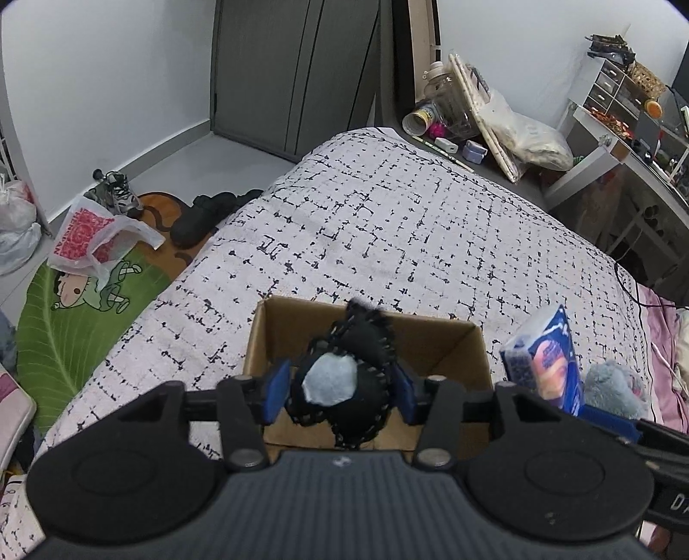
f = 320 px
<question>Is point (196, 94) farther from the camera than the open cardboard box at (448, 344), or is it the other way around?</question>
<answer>point (196, 94)</answer>
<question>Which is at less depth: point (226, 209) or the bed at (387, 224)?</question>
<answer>the bed at (387, 224)</answer>
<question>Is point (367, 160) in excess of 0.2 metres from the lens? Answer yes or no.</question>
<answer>yes</answer>
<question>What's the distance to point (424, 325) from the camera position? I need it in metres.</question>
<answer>0.209 metres</answer>
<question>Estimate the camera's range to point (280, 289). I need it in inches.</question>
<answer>12.3 inches</answer>
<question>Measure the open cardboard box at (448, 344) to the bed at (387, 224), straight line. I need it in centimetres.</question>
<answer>22.0 centimetres</answer>
